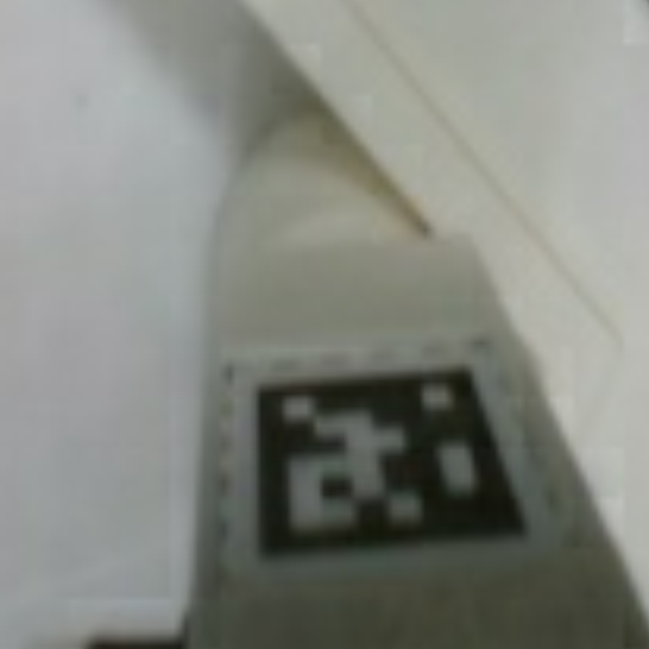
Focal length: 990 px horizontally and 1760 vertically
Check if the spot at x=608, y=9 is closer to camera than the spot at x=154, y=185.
yes
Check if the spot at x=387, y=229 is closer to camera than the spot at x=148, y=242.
yes
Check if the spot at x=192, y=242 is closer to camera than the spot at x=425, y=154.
no
